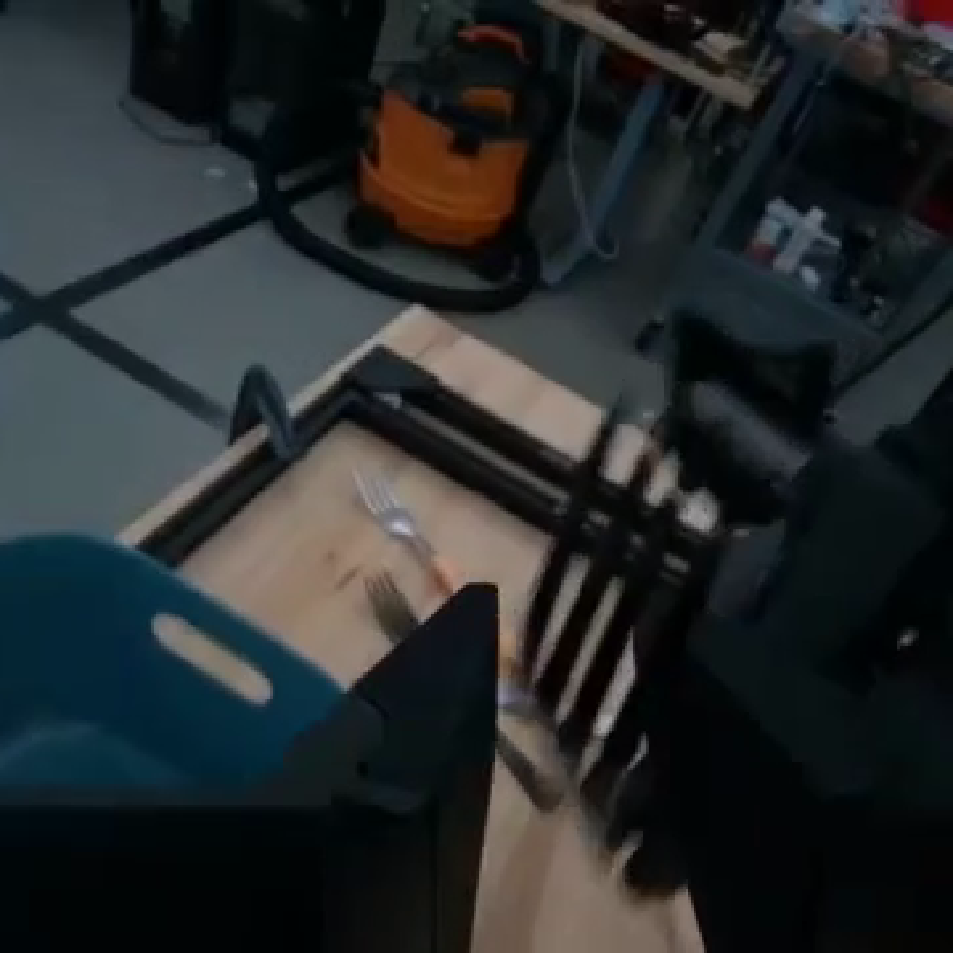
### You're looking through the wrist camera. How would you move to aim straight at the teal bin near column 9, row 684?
22.9 centimetres left, then 15.6 centimetres down.

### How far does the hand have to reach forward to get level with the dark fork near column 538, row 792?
About 29.6 centimetres.

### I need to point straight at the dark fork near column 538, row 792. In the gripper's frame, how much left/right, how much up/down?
1.0 centimetres right, then 27.0 centimetres down.

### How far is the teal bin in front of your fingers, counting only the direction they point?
About 22.7 centimetres.

